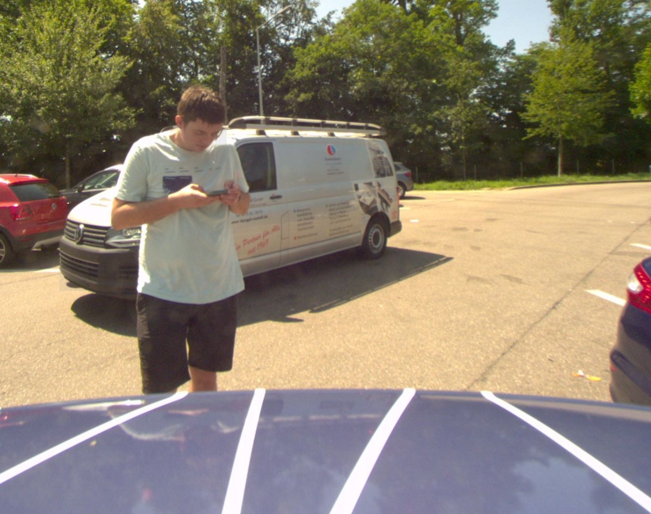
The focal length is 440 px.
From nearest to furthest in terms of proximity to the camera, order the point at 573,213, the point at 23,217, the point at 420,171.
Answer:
the point at 23,217 < the point at 573,213 < the point at 420,171

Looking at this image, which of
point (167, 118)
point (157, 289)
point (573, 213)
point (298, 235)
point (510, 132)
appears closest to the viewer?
point (157, 289)

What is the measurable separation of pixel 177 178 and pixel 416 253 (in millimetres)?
6938

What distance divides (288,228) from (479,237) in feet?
18.9

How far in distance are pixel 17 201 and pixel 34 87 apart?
387 inches

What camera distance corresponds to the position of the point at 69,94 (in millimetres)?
13901

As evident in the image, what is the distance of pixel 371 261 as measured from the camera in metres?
6.97

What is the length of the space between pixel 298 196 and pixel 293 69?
23.7 meters

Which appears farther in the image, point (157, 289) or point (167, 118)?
point (167, 118)

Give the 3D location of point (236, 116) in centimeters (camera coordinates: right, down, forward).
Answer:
(-548, -850, 2561)

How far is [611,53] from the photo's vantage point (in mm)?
40506

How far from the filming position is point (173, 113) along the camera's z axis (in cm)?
2145

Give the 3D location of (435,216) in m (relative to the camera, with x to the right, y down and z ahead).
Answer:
(3.05, -1.24, 13.34)

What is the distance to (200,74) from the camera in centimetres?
2700

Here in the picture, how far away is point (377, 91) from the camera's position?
26.5m

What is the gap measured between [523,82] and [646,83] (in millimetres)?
14295

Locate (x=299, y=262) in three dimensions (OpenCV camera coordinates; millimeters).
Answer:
(-360, 54, 5604)

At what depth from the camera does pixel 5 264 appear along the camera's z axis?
6.27m

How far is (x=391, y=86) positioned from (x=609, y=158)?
22338 millimetres

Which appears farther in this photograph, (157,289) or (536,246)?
(536,246)

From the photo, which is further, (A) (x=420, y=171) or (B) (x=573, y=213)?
(A) (x=420, y=171)

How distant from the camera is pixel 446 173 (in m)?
35.7

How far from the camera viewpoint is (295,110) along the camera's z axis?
25.3 m
